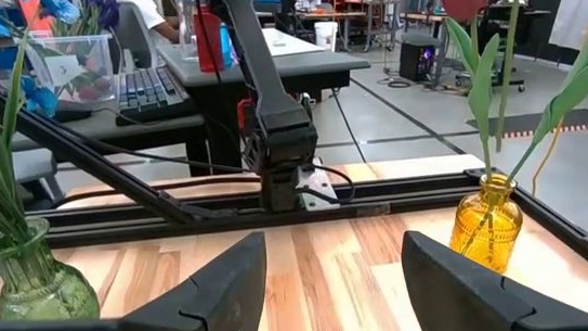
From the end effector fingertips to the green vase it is 301 mm.
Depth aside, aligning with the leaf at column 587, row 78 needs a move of 230 mm right and 40 mm up.
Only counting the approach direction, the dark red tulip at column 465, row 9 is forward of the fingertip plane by 222 mm.
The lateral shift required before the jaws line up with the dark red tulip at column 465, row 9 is 122 mm right.
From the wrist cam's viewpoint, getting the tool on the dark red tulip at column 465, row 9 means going up.
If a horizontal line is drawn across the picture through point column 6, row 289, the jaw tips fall above it.
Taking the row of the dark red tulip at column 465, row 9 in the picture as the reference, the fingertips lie below it.
